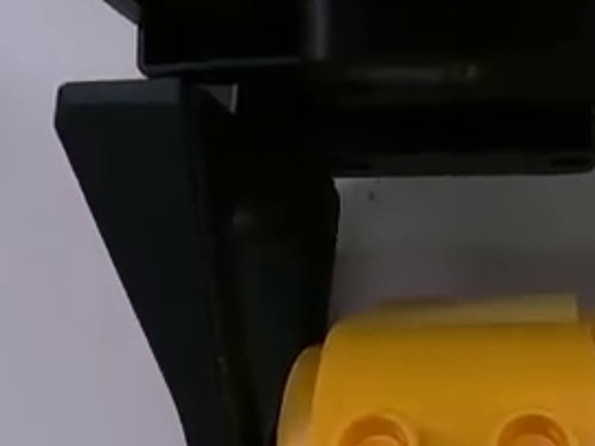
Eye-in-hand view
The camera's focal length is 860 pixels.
Operator: what depth is the surface at (x=547, y=84) at
Answer in cm. Return JSON.
Robot: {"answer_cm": 10.1}
Operator: Camera distance of the surface at (x=154, y=201) in cm? Return JSON.
Robot: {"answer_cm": 10.9}
Operator: From where this photo was taken, how far away is the surface at (x=582, y=266) in cm? Return JSON.
Robot: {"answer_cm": 15.9}
Operator: The surface at (x=176, y=93) — depth in cm? Return JSON.
Robot: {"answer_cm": 10.6}
Operator: camera to the surface at (x=495, y=80) distance pls
Answer in cm. Return JSON.
Robot: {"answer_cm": 10.2}
Operator: Could you estimate how far the surface at (x=247, y=442) is from the camera in cm? Return JSON.
Robot: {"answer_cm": 11.9}
